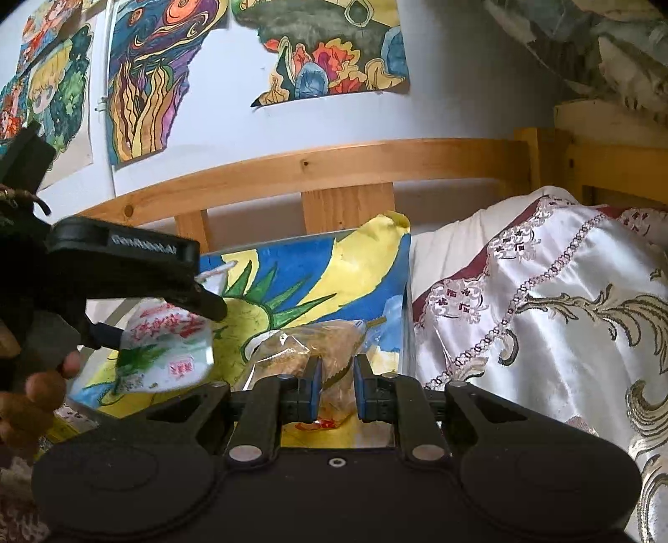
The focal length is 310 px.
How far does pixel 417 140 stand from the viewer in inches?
13.83

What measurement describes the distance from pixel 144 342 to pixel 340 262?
8.23 inches

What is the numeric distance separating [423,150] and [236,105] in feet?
0.930

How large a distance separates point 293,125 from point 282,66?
10.3 cm

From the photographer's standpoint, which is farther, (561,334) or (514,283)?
(514,283)

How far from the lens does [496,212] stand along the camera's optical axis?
28.0cm

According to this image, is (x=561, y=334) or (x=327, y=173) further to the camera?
(x=327, y=173)

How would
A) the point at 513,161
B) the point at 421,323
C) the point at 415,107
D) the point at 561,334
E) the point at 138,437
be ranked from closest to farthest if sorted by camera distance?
the point at 138,437, the point at 561,334, the point at 421,323, the point at 513,161, the point at 415,107

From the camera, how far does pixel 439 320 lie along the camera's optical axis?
220mm

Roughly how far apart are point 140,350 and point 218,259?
0.208m

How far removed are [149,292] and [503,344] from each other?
21.1 centimetres

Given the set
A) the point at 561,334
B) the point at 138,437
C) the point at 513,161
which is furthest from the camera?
the point at 513,161

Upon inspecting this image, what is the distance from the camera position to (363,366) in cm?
11.7

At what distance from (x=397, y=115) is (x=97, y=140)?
1.748 ft

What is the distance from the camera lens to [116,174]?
0.429m

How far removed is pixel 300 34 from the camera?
352 millimetres

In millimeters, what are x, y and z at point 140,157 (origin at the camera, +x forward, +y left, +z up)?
(421, 334, 222)

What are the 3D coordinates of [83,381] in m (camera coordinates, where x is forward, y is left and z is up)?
(0.254, 0.287, -0.106)

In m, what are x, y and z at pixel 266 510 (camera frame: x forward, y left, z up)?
(0.041, 0.012, -0.036)

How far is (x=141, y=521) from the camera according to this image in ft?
0.101

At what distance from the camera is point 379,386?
10.1cm

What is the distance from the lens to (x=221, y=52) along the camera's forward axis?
361 mm
